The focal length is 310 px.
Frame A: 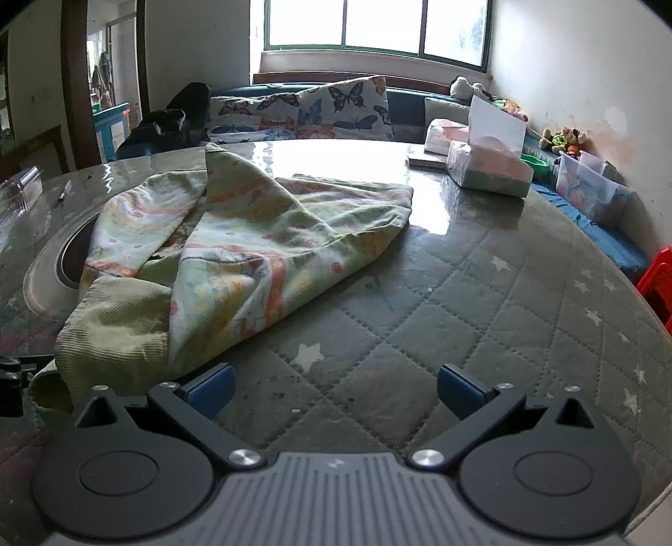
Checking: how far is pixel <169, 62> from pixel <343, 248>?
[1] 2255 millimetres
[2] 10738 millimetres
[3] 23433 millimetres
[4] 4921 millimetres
1
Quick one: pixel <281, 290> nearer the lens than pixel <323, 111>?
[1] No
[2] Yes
2
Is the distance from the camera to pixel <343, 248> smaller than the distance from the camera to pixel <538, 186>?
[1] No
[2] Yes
2
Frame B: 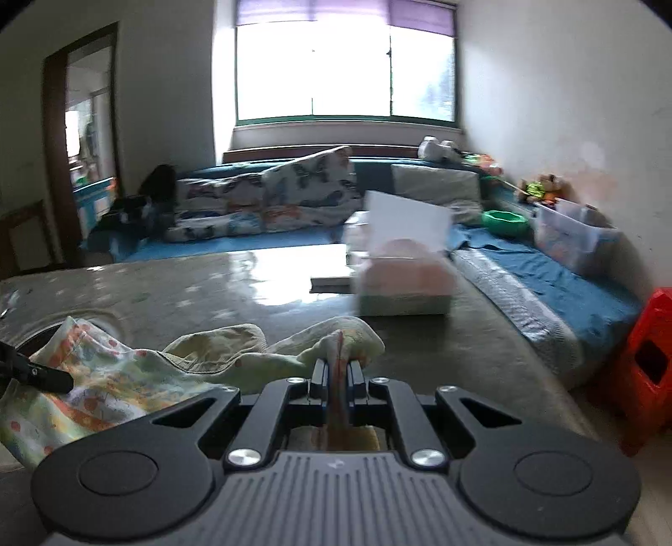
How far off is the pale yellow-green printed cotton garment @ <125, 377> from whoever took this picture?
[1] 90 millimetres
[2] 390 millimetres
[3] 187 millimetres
3
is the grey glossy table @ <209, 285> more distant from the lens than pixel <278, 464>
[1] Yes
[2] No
1
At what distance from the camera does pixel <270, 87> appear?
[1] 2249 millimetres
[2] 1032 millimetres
1
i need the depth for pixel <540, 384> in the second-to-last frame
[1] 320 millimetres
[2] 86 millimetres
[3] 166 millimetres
3
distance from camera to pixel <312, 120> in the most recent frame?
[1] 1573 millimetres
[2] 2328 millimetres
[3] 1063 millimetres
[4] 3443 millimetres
2
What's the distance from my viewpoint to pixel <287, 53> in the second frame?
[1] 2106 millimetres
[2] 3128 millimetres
1
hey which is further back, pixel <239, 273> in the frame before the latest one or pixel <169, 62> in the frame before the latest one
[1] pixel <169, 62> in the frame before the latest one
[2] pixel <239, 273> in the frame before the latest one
1
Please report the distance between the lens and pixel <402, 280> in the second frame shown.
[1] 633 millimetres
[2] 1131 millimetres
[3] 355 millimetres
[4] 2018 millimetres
3
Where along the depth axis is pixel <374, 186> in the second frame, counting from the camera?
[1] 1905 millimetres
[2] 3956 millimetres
1
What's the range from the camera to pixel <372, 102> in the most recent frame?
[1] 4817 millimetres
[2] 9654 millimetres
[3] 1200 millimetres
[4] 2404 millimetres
4
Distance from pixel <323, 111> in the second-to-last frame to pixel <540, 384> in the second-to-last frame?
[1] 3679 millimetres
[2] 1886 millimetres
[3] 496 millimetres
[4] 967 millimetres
2
